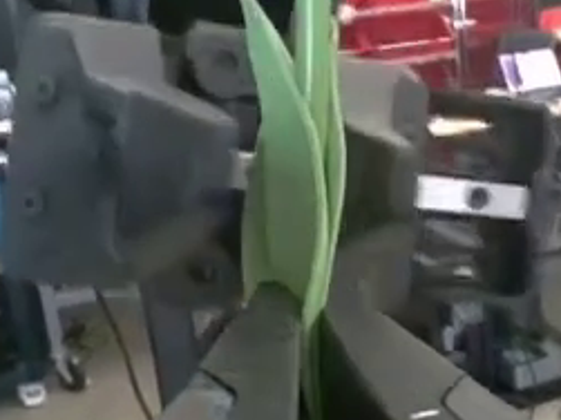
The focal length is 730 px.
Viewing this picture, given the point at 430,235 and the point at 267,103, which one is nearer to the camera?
the point at 267,103

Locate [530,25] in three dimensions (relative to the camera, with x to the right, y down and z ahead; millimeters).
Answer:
(1523, -1130, 4461)

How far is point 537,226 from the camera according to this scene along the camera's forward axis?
7.81 inches

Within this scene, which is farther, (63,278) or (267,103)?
(63,278)

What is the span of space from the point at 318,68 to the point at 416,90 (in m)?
0.080

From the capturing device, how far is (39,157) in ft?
0.493

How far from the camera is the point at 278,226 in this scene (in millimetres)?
103

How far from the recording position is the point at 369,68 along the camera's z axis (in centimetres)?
17.4

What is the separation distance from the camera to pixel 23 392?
266.4 centimetres

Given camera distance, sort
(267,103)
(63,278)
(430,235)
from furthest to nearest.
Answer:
(430,235) → (63,278) → (267,103)

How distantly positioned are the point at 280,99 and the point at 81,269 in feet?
0.225

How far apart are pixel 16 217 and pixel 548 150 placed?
0.138 meters

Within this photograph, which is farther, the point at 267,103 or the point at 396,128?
the point at 396,128

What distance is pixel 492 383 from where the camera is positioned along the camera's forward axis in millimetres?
2420

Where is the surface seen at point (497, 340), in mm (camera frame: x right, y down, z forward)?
(693, 419, 2380)

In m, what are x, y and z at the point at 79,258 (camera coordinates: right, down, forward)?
(-0.042, 0.010, 0.149)

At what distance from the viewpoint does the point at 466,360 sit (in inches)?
94.11

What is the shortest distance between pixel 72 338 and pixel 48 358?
0.301 metres

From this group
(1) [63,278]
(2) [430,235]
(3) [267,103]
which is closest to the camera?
(3) [267,103]

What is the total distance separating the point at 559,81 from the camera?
11.943 feet

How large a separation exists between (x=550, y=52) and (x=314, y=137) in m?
3.900

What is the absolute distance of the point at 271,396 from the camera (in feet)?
0.226

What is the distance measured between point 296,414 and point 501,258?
0.149 meters
